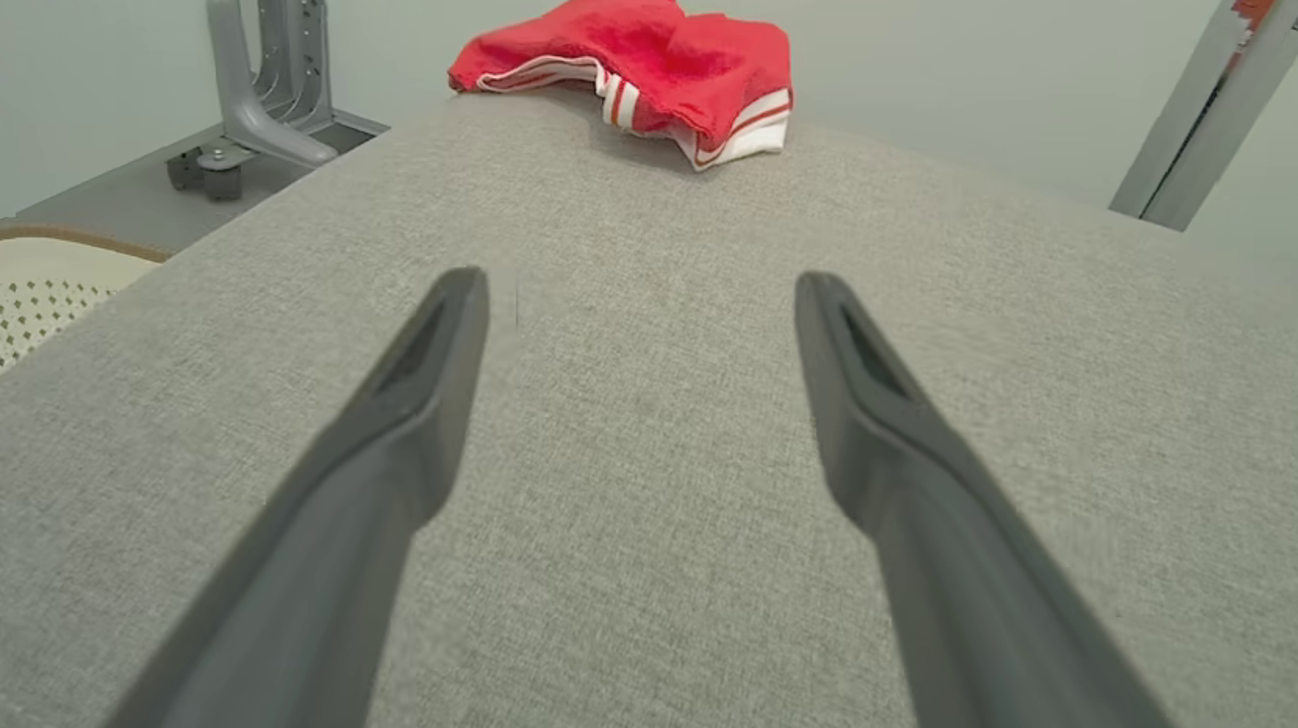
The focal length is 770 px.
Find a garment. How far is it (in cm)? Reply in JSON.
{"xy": [682, 71], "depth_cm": 46.5}
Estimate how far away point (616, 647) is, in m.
0.203
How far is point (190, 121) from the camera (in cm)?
90.7
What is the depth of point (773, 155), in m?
0.454
